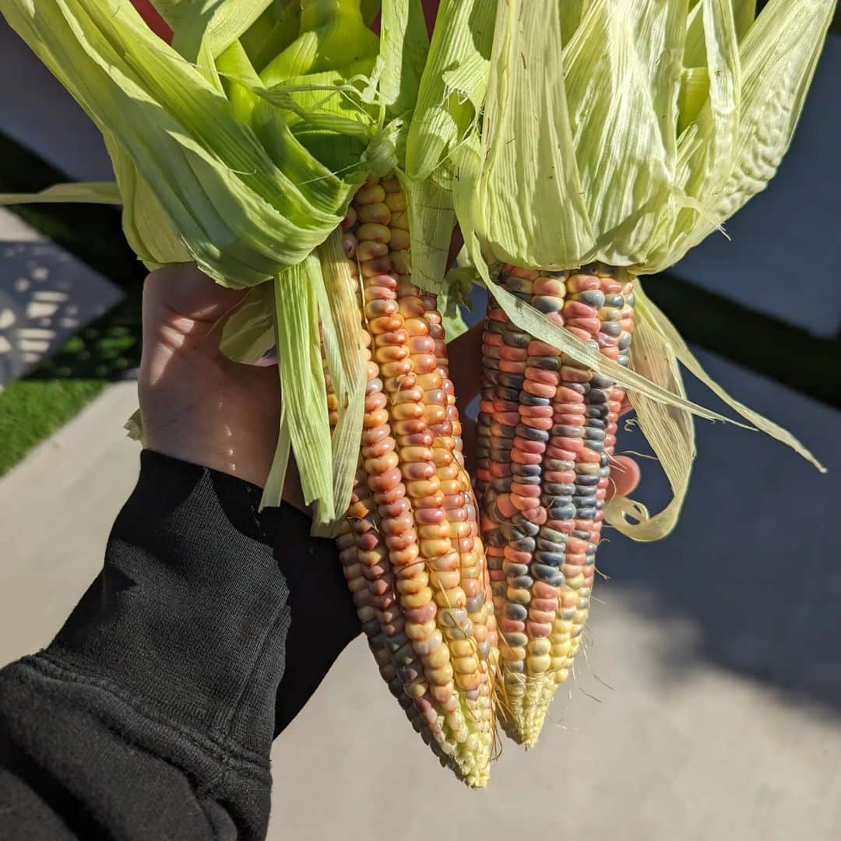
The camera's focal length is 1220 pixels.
How wide is the multicolored corn cob at (416, 506) from the gripper's point of view? Use a full sentence.
The multicolored corn cob at (416, 506) measures 4 centimetres across.
How wide is the ribbed cuff from the gripper's point of view? Use a full sentence.
The ribbed cuff measures 7 centimetres across.
The multicolored corn cob at (416, 506), length end to end? Use a full sentence.
At its longest, the multicolored corn cob at (416, 506) measures roughly 18 centimetres.
